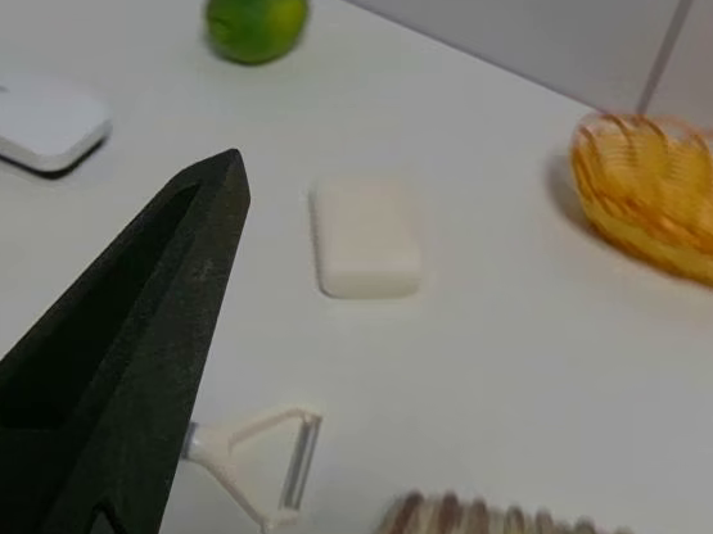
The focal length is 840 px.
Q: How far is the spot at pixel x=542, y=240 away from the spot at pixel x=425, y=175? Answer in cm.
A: 9.5 cm
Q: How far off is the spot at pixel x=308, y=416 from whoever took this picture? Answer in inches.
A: 17.4 in
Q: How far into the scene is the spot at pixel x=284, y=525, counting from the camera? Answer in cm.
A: 40.7 cm
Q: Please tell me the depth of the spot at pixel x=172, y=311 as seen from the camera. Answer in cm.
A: 9.5 cm
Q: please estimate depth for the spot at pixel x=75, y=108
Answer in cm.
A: 54.9 cm
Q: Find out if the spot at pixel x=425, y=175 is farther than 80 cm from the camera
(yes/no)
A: No
